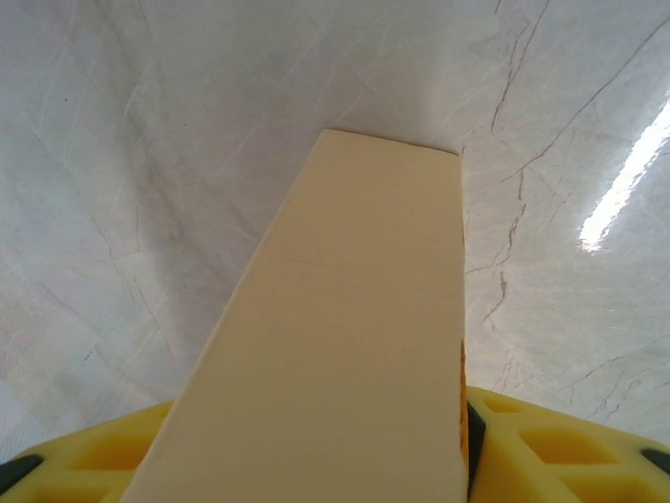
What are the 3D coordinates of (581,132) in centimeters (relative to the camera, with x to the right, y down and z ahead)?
(6.4, -3.1, 10.4)

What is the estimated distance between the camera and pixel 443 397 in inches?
2.55

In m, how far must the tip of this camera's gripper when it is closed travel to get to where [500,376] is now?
0.113

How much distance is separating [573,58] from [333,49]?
57 millimetres

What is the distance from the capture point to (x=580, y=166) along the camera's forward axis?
4.32 inches

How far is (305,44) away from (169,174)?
69mm

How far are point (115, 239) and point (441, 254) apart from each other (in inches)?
5.78

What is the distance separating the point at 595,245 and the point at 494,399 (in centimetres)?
7.3

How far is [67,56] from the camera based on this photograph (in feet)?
0.405

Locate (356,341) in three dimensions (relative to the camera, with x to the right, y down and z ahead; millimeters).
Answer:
(4, 15, 70)

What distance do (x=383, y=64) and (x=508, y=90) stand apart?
32 millimetres

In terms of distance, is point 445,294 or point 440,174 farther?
point 440,174

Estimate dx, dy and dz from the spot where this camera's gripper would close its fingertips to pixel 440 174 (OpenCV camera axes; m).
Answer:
(0.027, -0.055, 0.014)

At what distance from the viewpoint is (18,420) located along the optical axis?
0.399 m

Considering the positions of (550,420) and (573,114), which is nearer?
(550,420)

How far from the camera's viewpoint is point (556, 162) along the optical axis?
0.110m

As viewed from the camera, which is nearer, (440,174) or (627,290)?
(440,174)

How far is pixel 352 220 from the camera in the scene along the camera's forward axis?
90 mm

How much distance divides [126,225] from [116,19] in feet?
0.267

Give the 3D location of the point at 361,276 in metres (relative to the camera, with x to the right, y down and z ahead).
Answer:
(0.006, 0.004, 0.079)

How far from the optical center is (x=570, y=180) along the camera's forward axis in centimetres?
11.3

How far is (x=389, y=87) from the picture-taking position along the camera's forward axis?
4.24 inches

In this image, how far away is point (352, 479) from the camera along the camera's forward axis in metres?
0.055

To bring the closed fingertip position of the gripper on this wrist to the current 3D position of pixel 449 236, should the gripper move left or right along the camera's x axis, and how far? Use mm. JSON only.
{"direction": "right", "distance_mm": 25}

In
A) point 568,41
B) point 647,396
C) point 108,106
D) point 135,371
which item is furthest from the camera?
point 135,371

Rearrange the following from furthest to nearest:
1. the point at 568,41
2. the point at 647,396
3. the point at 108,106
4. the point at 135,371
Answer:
the point at 135,371
the point at 647,396
the point at 108,106
the point at 568,41

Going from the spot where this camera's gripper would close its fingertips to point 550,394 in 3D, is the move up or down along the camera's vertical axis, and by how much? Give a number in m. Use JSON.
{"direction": "down", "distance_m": 0.027}
